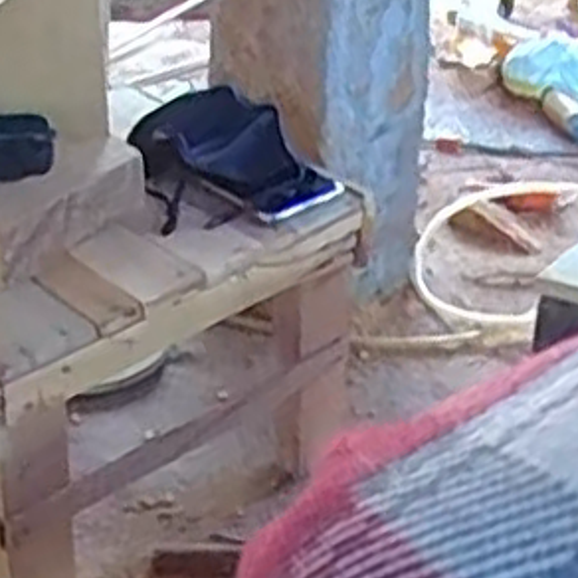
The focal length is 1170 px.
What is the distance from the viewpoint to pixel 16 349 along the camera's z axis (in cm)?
66.2

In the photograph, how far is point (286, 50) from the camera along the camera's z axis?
1021 mm

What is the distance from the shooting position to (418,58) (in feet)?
3.527

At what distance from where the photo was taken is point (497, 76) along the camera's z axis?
180.4 cm

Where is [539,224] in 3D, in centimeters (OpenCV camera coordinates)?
(28.4, -7.4, 134.5)

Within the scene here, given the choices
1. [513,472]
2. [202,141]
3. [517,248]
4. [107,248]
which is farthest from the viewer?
[517,248]

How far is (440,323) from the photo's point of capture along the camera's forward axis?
3.734ft

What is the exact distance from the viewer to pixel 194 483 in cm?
91.9

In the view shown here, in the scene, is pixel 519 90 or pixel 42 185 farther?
pixel 519 90

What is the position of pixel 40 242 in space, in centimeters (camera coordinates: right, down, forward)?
(-15.2, -2.8, 70.8)

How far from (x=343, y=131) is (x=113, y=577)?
0.437m

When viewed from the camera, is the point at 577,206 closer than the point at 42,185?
No

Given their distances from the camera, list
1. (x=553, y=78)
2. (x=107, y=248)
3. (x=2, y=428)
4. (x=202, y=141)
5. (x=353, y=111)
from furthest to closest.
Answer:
(x=553, y=78) > (x=353, y=111) > (x=202, y=141) > (x=107, y=248) > (x=2, y=428)

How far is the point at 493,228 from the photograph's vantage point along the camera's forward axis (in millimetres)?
1313

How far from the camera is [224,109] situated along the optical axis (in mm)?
854

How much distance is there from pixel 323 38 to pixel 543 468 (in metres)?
0.886

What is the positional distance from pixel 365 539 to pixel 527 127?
1530 mm

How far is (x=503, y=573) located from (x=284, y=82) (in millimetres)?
923

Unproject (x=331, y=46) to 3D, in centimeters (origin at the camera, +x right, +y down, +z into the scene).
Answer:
(3.6, -20.6, 98.8)

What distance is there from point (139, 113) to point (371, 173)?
0.285 metres

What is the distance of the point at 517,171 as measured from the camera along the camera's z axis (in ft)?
4.824

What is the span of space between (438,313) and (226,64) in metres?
0.318
